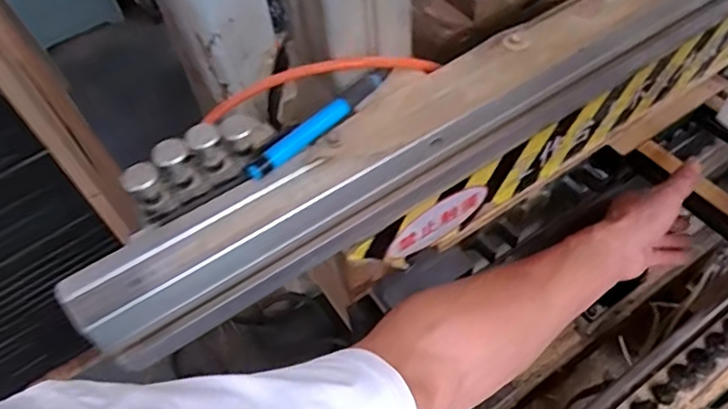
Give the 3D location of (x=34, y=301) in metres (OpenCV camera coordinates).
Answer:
(-0.455, 0.134, 0.768)

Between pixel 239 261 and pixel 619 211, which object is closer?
pixel 239 261

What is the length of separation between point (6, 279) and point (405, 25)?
0.640m

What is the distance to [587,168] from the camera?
0.661 meters

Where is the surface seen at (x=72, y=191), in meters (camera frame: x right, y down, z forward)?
(-0.364, -0.016, 0.696)

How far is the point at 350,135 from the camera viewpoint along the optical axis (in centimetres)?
35.8

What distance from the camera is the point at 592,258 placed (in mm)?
480

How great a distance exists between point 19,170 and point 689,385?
79.5 centimetres

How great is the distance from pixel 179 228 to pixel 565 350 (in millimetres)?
901

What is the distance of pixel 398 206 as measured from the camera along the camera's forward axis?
0.419 m

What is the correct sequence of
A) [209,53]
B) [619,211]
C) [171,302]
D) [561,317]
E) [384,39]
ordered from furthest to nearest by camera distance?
1. [209,53]
2. [619,211]
3. [561,317]
4. [384,39]
5. [171,302]

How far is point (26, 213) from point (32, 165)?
0.069 m

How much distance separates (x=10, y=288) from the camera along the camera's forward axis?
734mm

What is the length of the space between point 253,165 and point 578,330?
864 mm

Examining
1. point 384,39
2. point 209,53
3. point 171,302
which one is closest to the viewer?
point 171,302

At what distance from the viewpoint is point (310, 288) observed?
5.567ft

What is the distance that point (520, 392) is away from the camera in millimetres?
1013

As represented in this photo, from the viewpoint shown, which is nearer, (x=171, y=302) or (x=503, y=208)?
(x=171, y=302)

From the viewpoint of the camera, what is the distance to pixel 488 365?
38.8 centimetres

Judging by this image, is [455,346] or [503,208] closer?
[455,346]

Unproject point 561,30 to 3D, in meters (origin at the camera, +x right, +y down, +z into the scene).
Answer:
(0.145, -0.129, 0.411)

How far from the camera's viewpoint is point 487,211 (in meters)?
0.517

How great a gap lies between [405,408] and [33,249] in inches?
23.74
